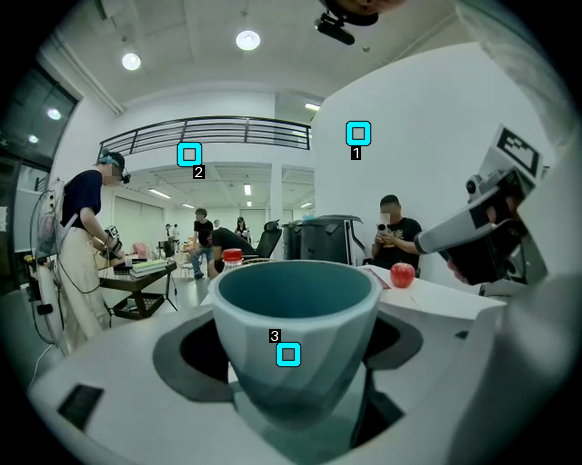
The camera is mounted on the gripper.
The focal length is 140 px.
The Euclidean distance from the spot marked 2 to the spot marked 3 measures 11.6 ft.
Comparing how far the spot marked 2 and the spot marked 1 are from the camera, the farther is the spot marked 2.
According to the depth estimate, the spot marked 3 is 0.2 ft from the camera.
